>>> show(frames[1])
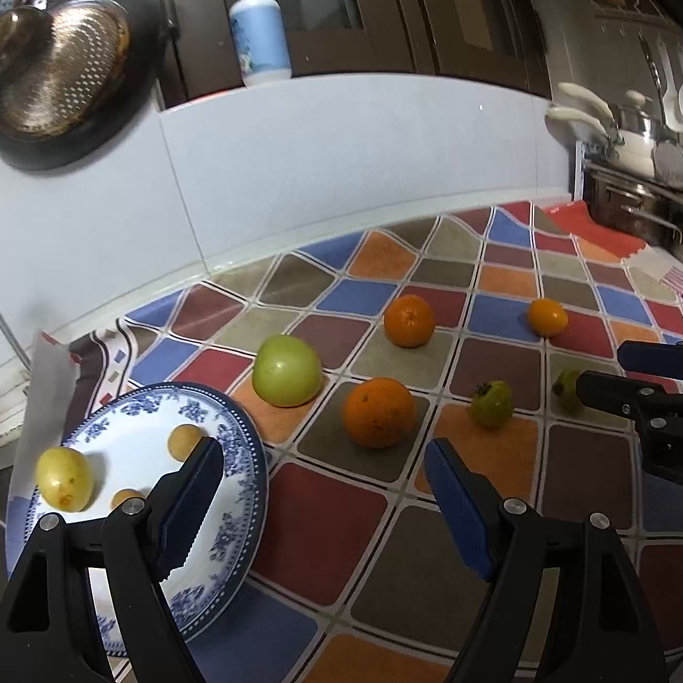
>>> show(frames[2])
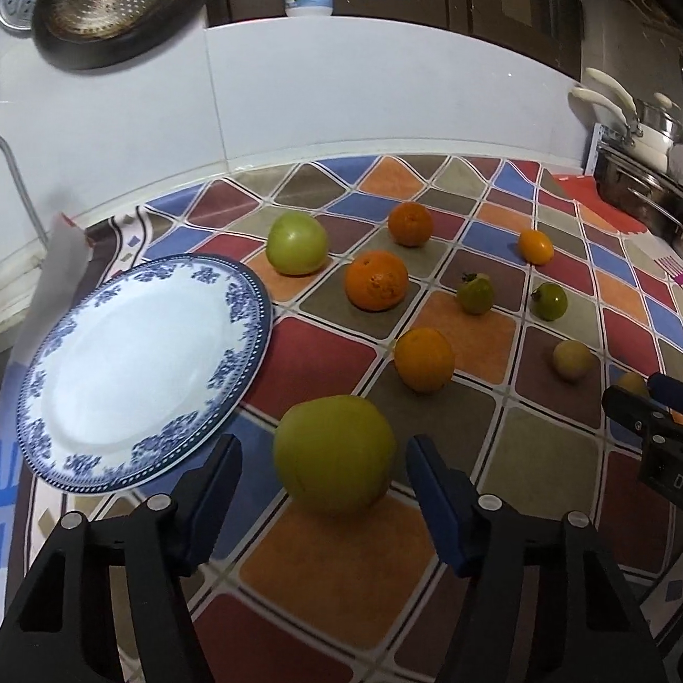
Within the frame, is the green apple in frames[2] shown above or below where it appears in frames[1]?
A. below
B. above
B
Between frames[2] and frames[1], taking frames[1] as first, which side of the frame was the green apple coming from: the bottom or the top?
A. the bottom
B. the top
A
